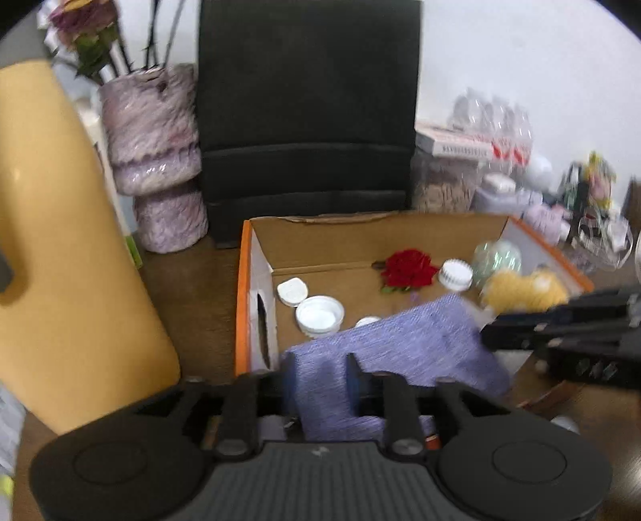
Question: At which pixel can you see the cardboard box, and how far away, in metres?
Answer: (360, 228), 0.307m

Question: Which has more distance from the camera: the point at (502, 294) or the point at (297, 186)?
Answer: The point at (297, 186)

